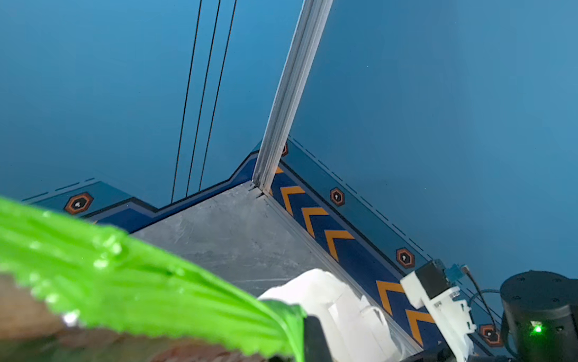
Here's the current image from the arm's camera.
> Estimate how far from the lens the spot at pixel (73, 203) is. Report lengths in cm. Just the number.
63.3
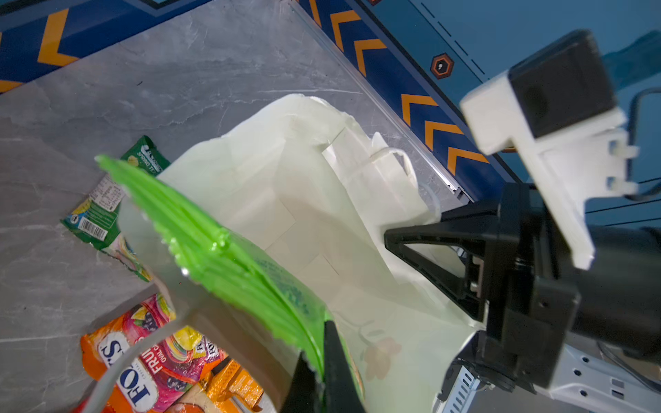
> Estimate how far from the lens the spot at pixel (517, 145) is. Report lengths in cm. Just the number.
10.7
